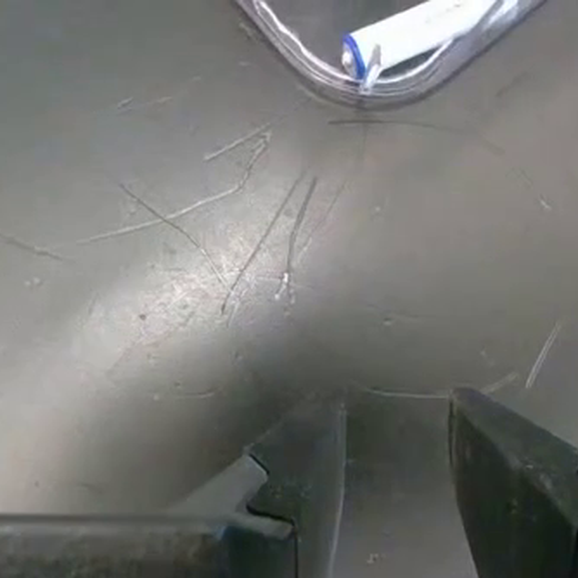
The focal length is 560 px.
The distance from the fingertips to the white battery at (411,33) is 0.094 meters.
